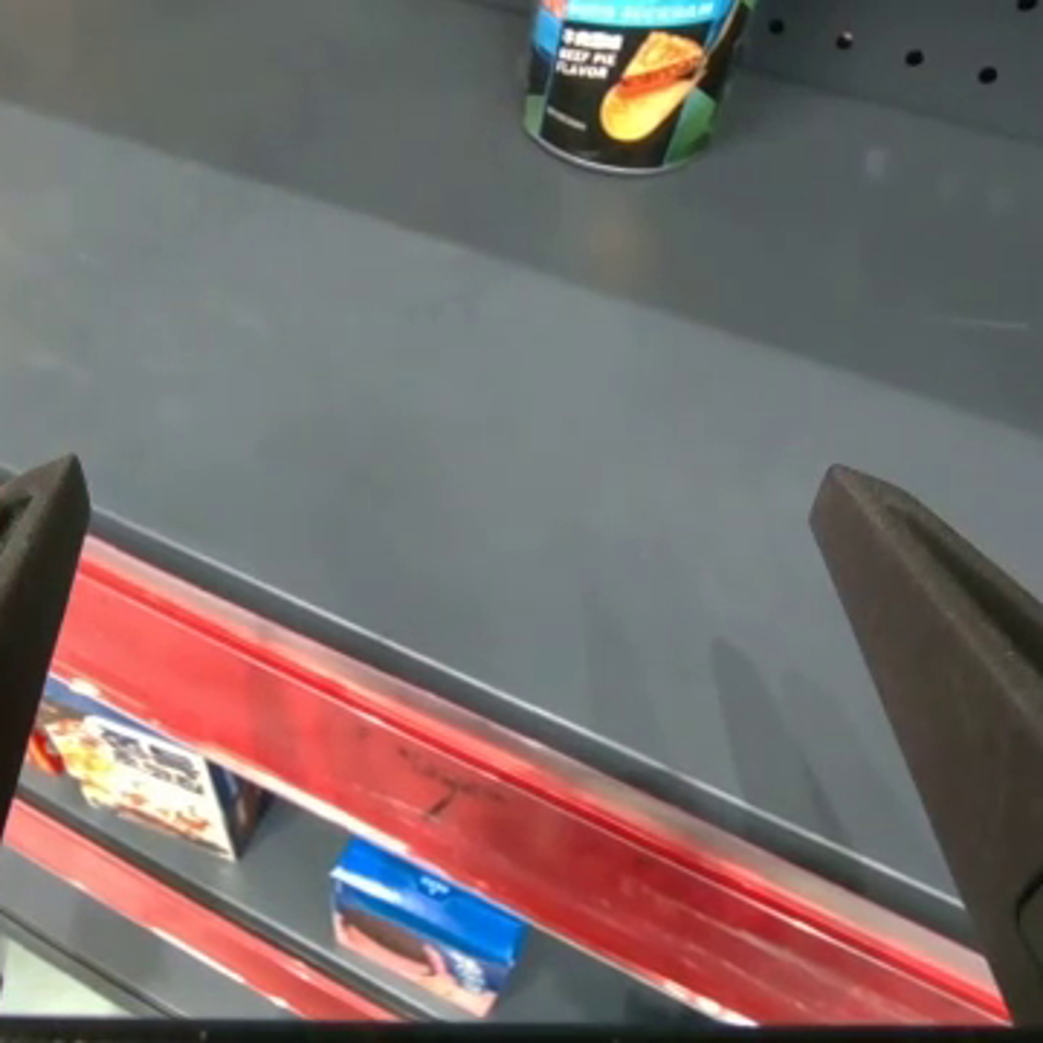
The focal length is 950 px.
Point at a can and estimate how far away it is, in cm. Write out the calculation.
Pixel: (630, 56)
Edges: (528, 86), (722, 86)
Size in the image = 722 − 528 = 194 px
True size ≈ 6.7 cm
Depth = focal length × true size / size in the image = 950 × 6.7 / 194 = 32.8 cm
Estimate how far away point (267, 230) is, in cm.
31.9
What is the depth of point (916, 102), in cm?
37.7
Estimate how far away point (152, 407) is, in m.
0.272
